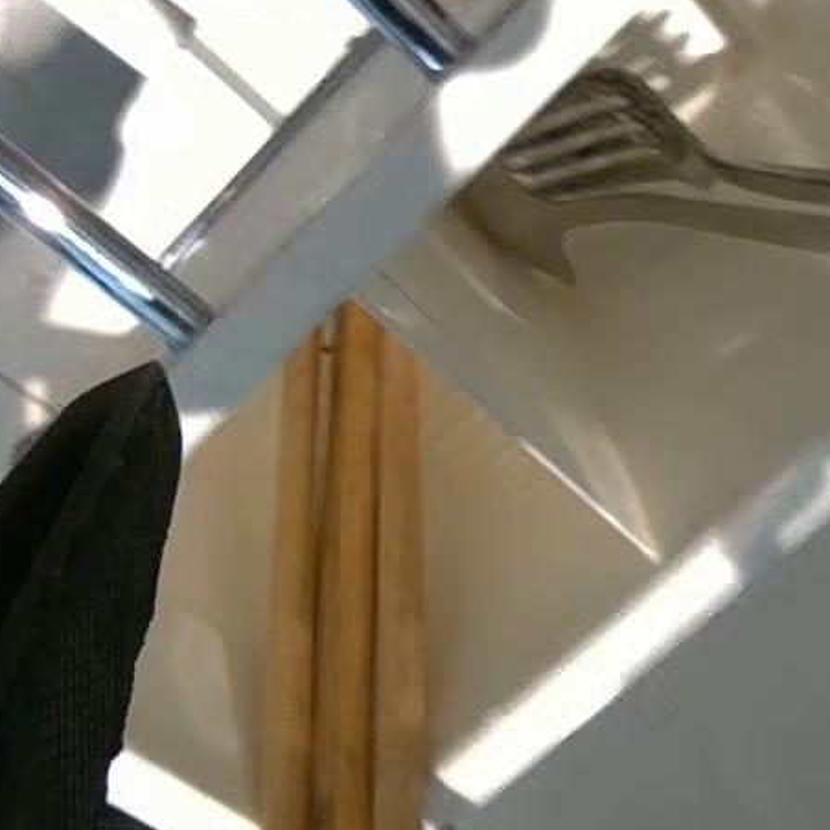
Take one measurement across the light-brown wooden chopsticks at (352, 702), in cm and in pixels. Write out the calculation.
True size ~ 2.5 cm
Edges: (265, 702), (427, 702)
Apparent size = 427 - 265 = 162 px
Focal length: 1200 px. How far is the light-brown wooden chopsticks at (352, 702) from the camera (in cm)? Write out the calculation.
Distance from the camera = focal length * true size / apparent size = 1200 * 2.5 / 162 = 18.5 cm
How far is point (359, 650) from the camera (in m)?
0.190
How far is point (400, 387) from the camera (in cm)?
22.8
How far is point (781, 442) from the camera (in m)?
0.168
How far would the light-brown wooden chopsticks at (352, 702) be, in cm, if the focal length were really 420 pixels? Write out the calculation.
Distance from the camera = focal length * true size / apparent size = 420 * 2.5 / 162 = 6.5 cm
